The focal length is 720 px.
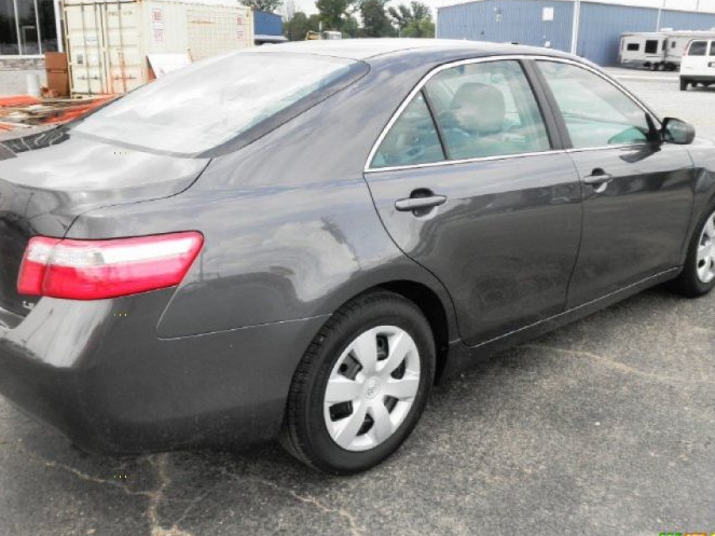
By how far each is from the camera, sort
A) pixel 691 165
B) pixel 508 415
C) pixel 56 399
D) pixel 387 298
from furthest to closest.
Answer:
pixel 691 165
pixel 508 415
pixel 387 298
pixel 56 399

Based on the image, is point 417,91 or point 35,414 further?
point 417,91

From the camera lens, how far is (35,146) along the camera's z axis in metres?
2.70

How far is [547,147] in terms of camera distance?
3234mm

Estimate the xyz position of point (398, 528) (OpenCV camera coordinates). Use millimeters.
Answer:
(134, 858, 2394)

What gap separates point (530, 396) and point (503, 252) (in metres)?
0.76

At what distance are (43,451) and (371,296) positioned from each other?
4.69 feet

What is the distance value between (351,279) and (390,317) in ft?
0.90

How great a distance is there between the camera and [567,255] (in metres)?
3.27

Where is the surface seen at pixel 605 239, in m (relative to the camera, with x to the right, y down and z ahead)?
(1.18, -0.13, 3.48)

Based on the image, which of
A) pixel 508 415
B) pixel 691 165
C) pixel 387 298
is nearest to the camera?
pixel 387 298

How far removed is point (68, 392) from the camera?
6.64ft

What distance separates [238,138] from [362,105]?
1.62 ft

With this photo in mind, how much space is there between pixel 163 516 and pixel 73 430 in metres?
0.53

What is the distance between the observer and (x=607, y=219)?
3445mm

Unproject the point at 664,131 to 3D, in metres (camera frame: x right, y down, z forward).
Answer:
(1.64, -0.73, 3.91)

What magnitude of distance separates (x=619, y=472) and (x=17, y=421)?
2.41 meters

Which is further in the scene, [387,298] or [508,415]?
[508,415]

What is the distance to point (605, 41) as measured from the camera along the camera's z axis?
50.0 meters

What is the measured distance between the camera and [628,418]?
314cm

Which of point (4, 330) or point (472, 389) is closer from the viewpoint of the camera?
point (4, 330)

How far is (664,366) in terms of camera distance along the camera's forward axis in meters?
3.66

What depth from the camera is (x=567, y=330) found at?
161 inches
